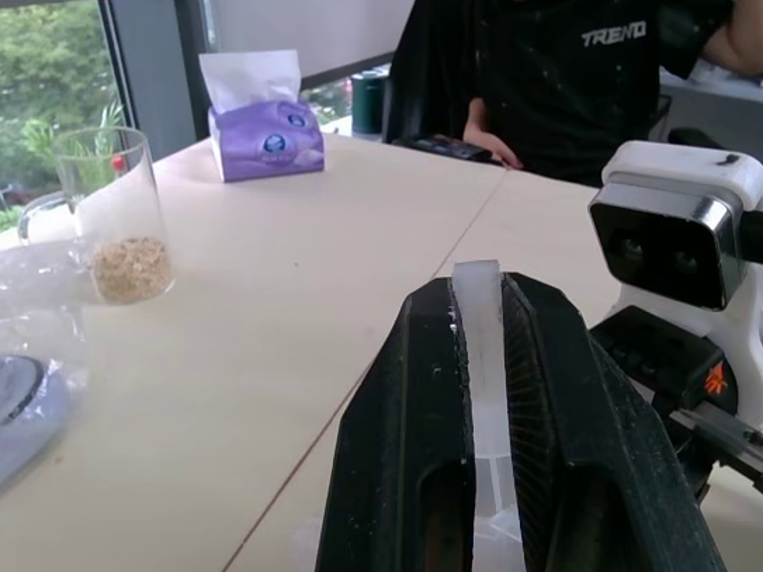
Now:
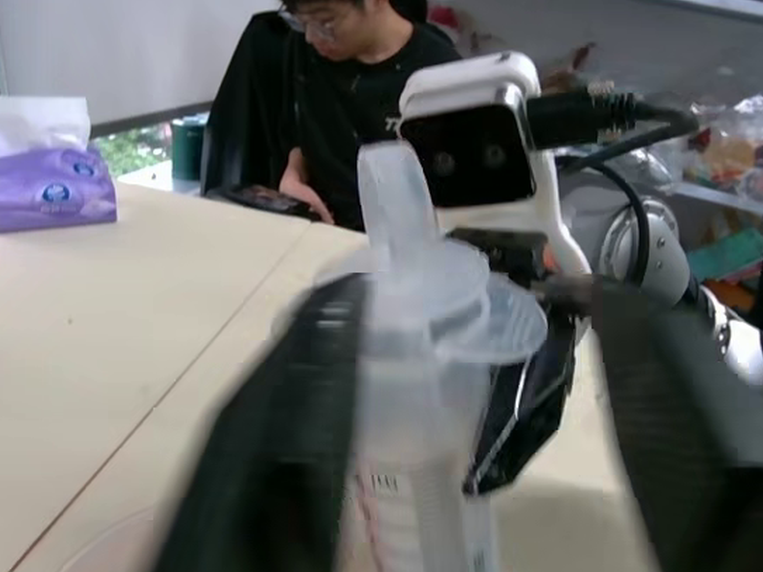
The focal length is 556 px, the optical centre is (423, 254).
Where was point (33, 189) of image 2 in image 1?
[256, 140]
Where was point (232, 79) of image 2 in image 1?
[413, 28]
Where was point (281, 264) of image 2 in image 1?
[483, 212]
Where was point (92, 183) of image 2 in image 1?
[303, 133]
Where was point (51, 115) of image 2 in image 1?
[269, 69]
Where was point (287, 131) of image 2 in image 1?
[467, 79]
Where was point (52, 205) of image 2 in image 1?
[271, 155]
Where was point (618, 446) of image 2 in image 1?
on the gripper
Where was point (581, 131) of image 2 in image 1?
moved
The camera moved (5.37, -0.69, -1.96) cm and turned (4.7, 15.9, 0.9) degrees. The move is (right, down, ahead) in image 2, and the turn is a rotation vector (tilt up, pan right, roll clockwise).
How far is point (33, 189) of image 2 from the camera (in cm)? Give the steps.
Same point in image 1: (256, 140)
Lens distortion: too large to triangulate
Depth by eye ≈ 54.5 cm
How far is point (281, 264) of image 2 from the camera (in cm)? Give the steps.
Same point in image 1: (483, 212)
Lens distortion: small
Without the rotation = (483, 212) rotated by (-4.7, -15.9, -0.9) degrees = (327, 258)
Parallax in x = 327 − 281 = 46 px
Pixels from centre = 327 − 423 = -96 px
Depth = (focal length × move right − pixels from centre × move ahead) ÷ parallax = (556 × 5.37 − (-96) × (-1.96)) ÷ 46 = (2985.72 − 188.16) ÷ 46 = 2797.56 ÷ 46 = 60.8 cm
